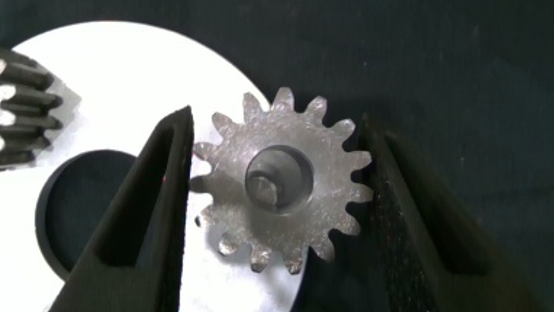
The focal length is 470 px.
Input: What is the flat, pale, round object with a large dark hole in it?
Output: A disc or plate
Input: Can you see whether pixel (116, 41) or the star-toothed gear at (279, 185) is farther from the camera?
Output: pixel (116, 41)
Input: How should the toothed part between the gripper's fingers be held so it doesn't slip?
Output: Close the fingers evenly on opposite sides and keep it level while lifting.
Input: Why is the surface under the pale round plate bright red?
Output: It isn't red; it's black or very dark.
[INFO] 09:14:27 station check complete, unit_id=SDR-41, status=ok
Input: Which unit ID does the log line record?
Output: SDR-41
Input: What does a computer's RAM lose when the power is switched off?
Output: The data stored in it
